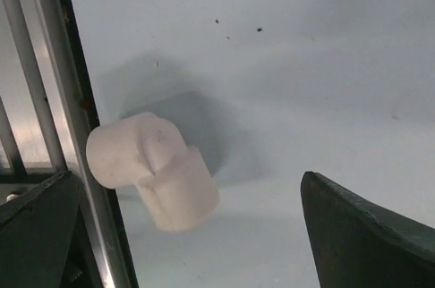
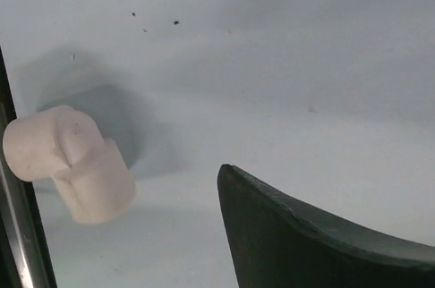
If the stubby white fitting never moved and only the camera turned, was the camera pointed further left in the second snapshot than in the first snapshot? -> no
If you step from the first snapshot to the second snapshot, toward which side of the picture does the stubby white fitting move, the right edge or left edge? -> left edge
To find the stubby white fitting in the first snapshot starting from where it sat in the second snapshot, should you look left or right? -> right
